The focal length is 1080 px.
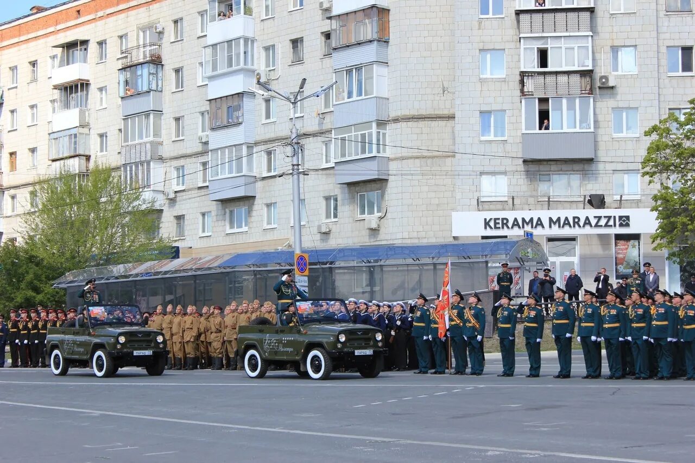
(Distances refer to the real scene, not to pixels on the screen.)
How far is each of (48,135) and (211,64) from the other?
16364 millimetres

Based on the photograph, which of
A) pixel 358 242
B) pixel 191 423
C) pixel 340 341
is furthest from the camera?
pixel 358 242

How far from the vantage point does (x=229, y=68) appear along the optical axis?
55312mm

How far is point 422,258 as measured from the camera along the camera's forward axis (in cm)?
3909

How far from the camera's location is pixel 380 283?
39.4m

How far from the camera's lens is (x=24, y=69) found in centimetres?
7012

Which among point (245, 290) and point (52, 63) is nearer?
point (245, 290)

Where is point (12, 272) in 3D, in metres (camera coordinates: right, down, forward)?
(-16.67, 2.06, 53.75)

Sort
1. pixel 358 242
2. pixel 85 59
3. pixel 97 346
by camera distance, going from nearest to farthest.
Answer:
pixel 97 346, pixel 358 242, pixel 85 59

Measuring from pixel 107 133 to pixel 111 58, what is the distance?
14.5 ft

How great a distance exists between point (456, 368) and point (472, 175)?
23965 mm

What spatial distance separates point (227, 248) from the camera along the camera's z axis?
55656 mm

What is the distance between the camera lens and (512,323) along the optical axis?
2338 centimetres

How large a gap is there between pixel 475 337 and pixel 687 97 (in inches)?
1078

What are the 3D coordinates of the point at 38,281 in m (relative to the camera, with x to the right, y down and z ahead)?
(-15.23, 2.49, 53.25)

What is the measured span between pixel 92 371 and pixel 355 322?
362 inches

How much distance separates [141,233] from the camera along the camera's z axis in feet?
180

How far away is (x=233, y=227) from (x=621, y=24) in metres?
21.9

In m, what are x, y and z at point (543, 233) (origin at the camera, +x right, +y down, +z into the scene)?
(8.40, 0.09, 46.31)

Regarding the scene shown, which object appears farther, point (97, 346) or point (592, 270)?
point (592, 270)

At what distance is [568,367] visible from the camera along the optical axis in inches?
881

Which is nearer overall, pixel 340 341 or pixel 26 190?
pixel 340 341

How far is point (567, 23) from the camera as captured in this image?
46969 mm
